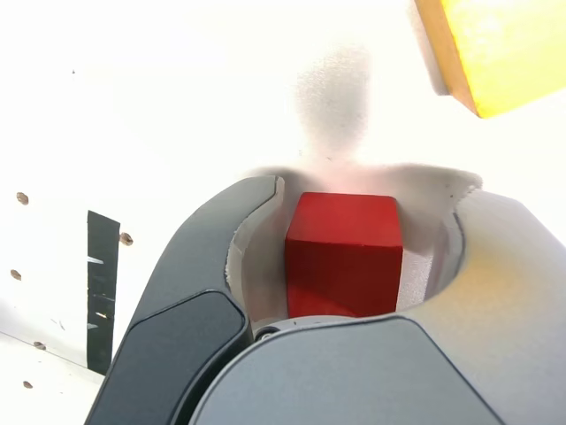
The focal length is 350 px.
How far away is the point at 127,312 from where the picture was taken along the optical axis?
0.729ft

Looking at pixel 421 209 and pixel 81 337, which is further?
pixel 81 337

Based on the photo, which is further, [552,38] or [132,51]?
[132,51]

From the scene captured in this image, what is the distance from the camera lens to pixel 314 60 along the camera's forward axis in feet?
0.426

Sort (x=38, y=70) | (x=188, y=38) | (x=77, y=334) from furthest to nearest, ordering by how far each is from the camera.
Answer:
(x=77, y=334) → (x=38, y=70) → (x=188, y=38)

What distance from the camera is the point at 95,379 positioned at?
270 mm

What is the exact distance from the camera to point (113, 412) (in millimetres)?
57

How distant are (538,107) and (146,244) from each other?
0.618ft

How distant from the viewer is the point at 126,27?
13.9 centimetres

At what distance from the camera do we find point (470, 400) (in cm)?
4.9

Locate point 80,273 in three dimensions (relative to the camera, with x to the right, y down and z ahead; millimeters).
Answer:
(-125, 38, 214)

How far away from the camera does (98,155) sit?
6.73 inches

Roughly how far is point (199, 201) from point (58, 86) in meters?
0.083

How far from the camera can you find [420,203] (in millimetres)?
147

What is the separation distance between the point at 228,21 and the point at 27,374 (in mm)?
324

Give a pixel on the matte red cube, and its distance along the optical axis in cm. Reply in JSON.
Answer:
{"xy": [342, 257], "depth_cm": 11.6}

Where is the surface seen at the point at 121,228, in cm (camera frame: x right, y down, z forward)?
(-8.8, 0.9, 19.0)

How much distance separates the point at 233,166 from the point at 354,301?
8.0cm
